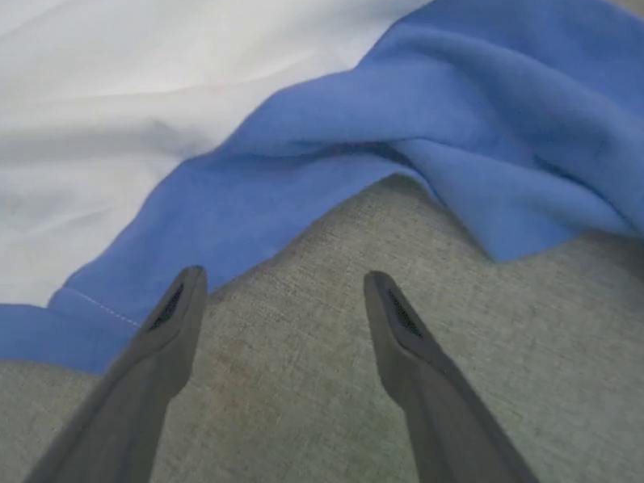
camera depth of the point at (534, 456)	12 cm.
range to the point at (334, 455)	12 cm.
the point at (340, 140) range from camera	12 cm.
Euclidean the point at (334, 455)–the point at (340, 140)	9 cm.
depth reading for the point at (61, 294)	12 cm.
